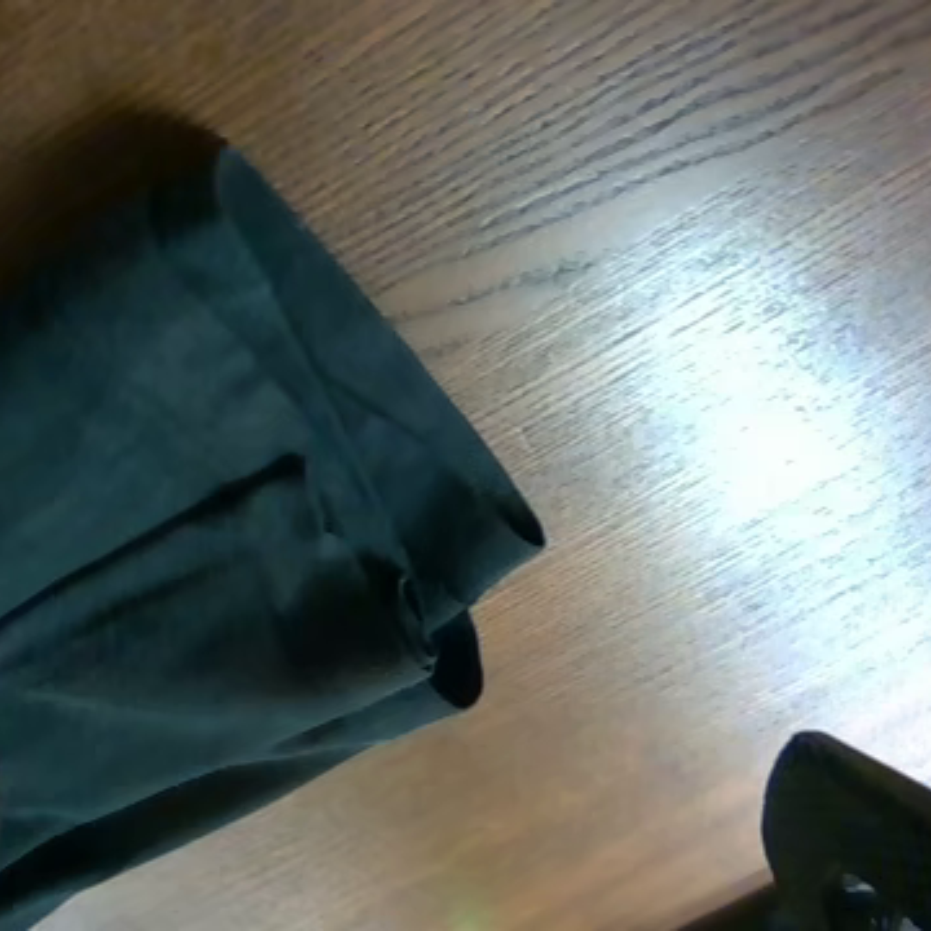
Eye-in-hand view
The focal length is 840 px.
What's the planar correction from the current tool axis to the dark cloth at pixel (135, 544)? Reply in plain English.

Shift 5.6 centimetres to the left and 2.6 centimetres down.

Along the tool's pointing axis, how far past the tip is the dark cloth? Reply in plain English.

Something like 9.6 centimetres.

